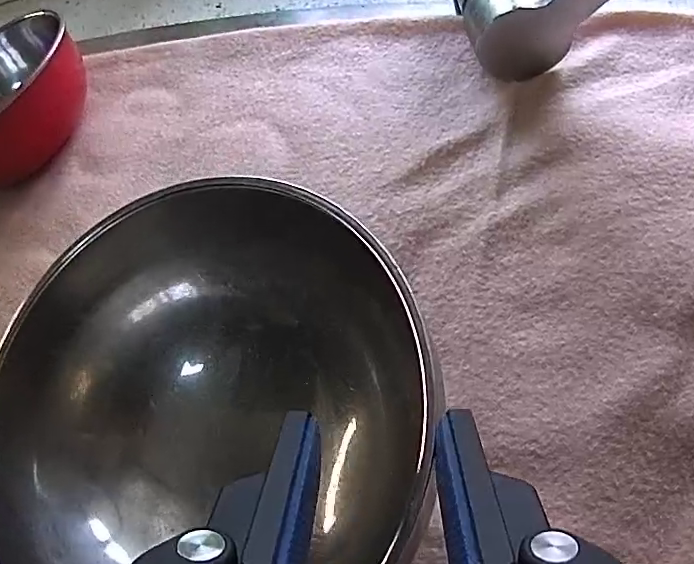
which is nearer, the spot at [665, 334] or the spot at [268, 50]
Answer: the spot at [665, 334]
Which sits further from the lens, the spot at [339, 99] or the spot at [492, 558]?
Answer: the spot at [339, 99]
I'd like the distance from the camera to the spot at [662, 293]. [inches] Roughly is fine. Write numbers in words.
Answer: eight inches
Can you tell how far the spot at [337, 501] is from the camera? [inches] Roughly is fine. Write numbers in words.
Answer: six inches
So how far away from us is the spot at [439, 349] in this picture? [inches] Roughly is fine. Write numbers in words.
Answer: eight inches
